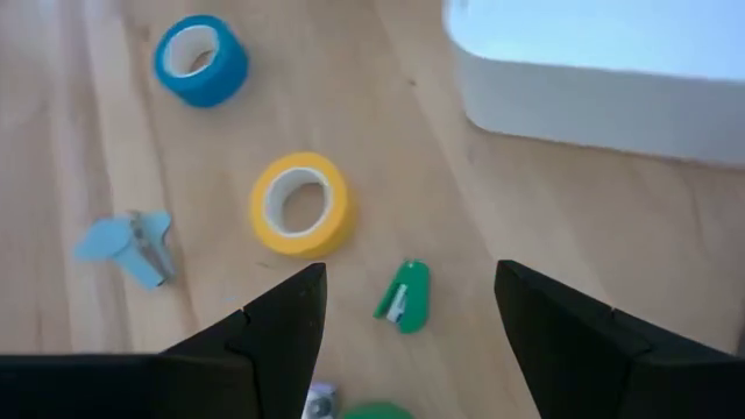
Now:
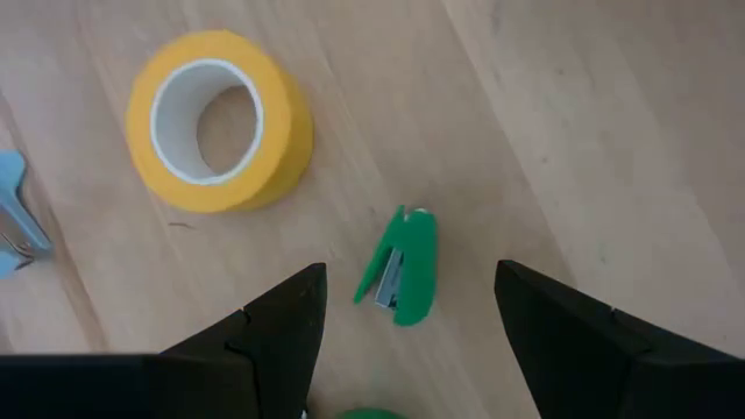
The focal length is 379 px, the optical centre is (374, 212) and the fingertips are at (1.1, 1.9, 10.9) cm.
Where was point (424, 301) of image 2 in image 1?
[420, 318]
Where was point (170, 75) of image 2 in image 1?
[281, 173]
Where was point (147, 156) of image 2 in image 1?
[258, 218]
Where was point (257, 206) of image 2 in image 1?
[318, 254]
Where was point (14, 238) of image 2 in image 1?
[157, 266]
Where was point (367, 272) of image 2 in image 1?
[382, 300]
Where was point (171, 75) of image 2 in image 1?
[281, 173]
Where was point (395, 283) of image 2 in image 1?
[401, 306]
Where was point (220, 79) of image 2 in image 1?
[304, 179]
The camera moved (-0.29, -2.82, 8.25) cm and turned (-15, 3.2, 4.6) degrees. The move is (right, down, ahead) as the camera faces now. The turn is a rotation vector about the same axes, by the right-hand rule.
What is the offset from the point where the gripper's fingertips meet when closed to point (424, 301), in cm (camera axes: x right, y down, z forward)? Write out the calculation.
In image 1: (420, 318)
Lens distortion: small
Without the rotation = (420, 318) rotated by (15, -3.2, -4.6) degrees = (401, 213)
Parallax in y = 213 - 301 = -88 px
Pixels from centre = 213 - 212 = 1 px
Depth = (focal length * move down - pixels from centre * move ahead) / parallax = (379 * (-2.82) - 1 * 8.25) / (-88) = (-1068.78 - 8.25) / (-88) = -1077.03 / (-88) = 12.2 cm
Right of the camera = (x - centre x) * depth / focal length = (424 - 374) * 12.2 / 379 = 1.6 cm
Down from the camera = (y - centre y) * depth / focal length = (301 - 212) * 12.2 / 379 = 2.9 cm
Offset = (right, down, depth) - fingertips = (1.6, 2.9, 12.2) - (1.1, 1.9, 10.9) = (0.5, 1.0, 1.3) cm
Is that point where the fingertips would close? maybe
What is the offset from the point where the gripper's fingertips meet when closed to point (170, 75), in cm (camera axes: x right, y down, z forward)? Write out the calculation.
In image 1: (281, 173)
Lens distortion: small
Without the rotation = (281, 173) rotated by (15, -3.2, -4.6) degrees = (244, 75)
Parallax in x = 244 - 170 = 74 px
Pixels from centre = 244 - 374 = -130 px
Depth = (focal length * move right - pixels from centre * move ahead) / parallax = (379 * (-0.29) - (-130) * 8.25) / 74 = (-109.91 - (-1072.5)) / 74 = 962.59 / 74 = 13.0 cm
Right of the camera = (x - centre x) * depth / focal length = (170 - 374) * 13.0 / 379 = -7.0 cm
Down from the camera = (y - centre y) * depth / focal length = (75 - 212) * 13.0 / 379 = -4.7 cm
Offset = (right, down, depth) - fingertips = (-7.0, -4.7, 13.0) - (1.1, 1.9, 10.9) = (-8.1, -6.6, 2.1) cm
Is that point where the fingertips would close? no
